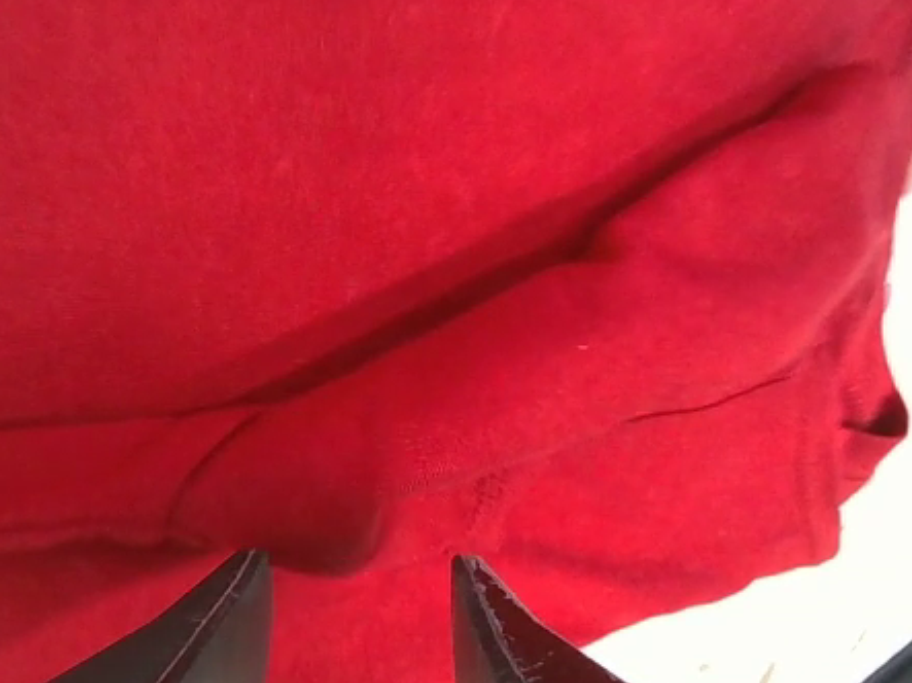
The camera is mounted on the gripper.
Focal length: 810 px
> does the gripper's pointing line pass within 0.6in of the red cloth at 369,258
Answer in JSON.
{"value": false}
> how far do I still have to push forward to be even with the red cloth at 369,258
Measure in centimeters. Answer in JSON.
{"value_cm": 5.8}
